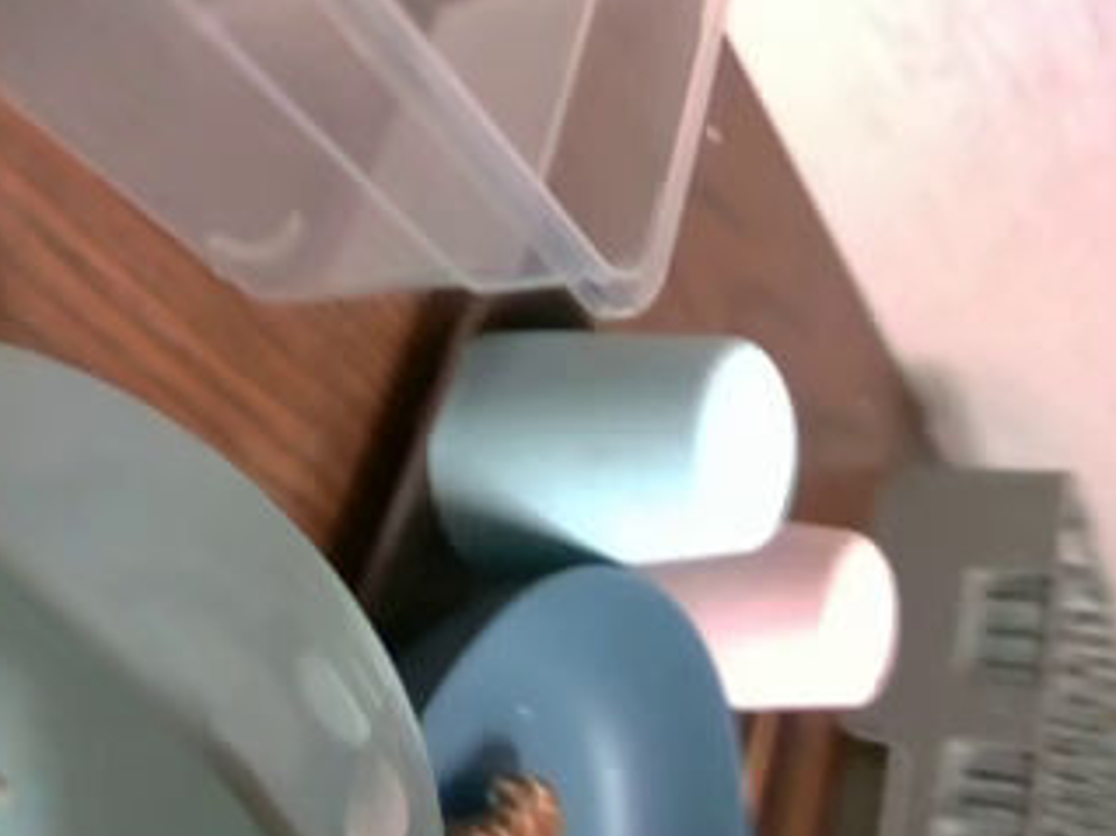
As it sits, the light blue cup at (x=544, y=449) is three inches tall.
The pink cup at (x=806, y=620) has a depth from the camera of fourteen inches.
